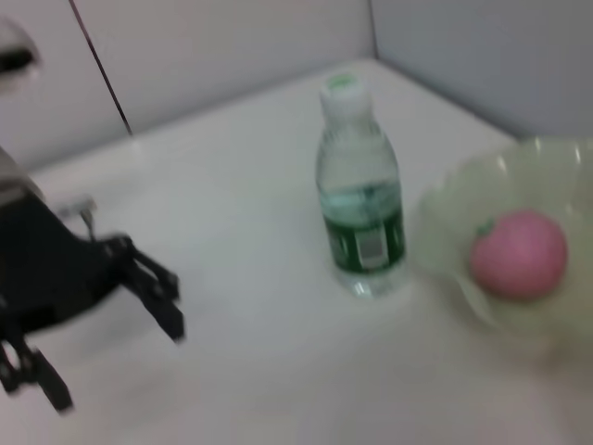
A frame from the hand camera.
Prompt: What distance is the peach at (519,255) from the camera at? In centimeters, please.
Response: The scene depth at the peach at (519,255) is 38.5 cm.

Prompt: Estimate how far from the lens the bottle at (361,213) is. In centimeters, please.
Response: In camera coordinates, the bottle at (361,213) has a depth of 38.9 cm.

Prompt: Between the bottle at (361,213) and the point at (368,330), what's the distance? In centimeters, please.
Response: As the crow flies, the bottle at (361,213) to the point at (368,330) is 9.3 cm.

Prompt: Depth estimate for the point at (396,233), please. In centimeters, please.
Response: From where the picture was taken, the point at (396,233) is about 40.7 cm away.

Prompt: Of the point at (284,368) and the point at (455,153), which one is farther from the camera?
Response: Of the point at (455,153) and the point at (284,368), the more remote from the camera is the point at (455,153).

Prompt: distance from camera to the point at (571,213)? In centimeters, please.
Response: The distance from the camera to the point at (571,213) is 45.3 cm.

